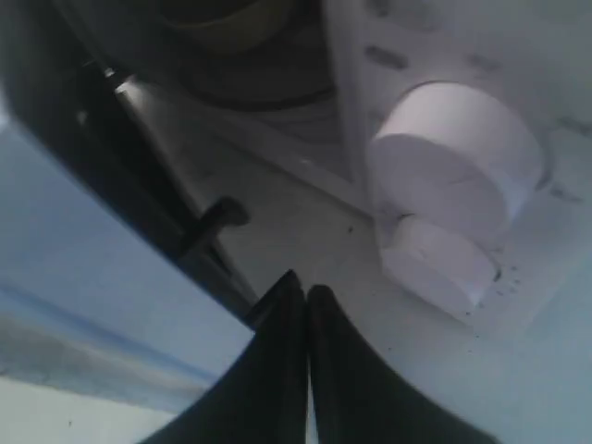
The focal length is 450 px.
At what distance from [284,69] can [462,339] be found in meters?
0.217

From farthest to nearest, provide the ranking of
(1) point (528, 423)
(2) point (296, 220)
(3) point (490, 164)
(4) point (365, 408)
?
(2) point (296, 220)
(1) point (528, 423)
(3) point (490, 164)
(4) point (365, 408)

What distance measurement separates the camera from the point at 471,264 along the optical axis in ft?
0.537

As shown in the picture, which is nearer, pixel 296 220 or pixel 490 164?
pixel 490 164

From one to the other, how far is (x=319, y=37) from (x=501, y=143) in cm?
25.6

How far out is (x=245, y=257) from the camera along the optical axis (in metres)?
0.335

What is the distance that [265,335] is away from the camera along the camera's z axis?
92 mm

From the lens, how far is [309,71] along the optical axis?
0.326 meters

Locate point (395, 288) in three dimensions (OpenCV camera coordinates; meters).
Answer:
(0.066, 0.057, 0.300)

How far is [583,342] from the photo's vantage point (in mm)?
261

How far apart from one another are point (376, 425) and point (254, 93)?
0.293 m

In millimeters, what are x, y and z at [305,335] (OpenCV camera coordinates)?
(2, 28, 95)

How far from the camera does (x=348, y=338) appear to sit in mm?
90

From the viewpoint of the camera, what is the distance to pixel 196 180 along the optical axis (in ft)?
1.256

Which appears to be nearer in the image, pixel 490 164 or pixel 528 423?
pixel 490 164

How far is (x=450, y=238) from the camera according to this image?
0.162 m

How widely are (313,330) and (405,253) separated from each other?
89 mm

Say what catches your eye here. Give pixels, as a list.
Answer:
- bowl (223,22)
